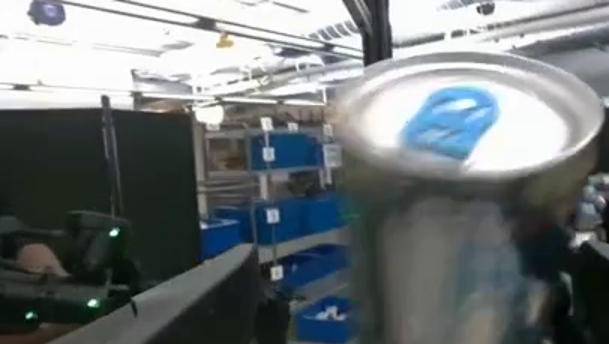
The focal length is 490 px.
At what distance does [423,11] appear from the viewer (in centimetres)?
442.3

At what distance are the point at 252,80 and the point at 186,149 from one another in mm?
2254

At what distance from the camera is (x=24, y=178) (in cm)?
196.2

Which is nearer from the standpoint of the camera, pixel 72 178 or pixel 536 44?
pixel 72 178

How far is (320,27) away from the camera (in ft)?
15.046

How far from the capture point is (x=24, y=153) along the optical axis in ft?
6.475

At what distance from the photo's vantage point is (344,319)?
3.755m

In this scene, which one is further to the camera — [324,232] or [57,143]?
[324,232]

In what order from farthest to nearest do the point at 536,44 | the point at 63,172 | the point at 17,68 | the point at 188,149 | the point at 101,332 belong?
the point at 536,44, the point at 17,68, the point at 188,149, the point at 63,172, the point at 101,332

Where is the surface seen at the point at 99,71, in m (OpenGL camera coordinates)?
(-1.699, 0.842, -4.289)

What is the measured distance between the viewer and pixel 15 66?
13.178 feet

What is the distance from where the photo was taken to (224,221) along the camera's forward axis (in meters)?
3.540

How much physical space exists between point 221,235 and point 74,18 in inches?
87.47

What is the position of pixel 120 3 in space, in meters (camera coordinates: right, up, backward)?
(-1.362, 1.261, -3.822)

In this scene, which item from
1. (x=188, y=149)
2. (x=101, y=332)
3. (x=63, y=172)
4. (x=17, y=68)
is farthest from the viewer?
(x=17, y=68)

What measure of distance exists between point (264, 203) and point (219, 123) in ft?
2.374

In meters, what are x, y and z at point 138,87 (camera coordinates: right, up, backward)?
(-1.412, 0.724, -4.382)

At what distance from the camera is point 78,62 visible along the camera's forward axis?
4.222m

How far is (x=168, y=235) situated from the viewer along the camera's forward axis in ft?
7.569

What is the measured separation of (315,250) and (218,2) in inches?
96.89

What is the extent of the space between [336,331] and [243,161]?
1.509 meters

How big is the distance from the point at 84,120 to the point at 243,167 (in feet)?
6.257

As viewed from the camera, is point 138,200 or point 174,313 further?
point 138,200
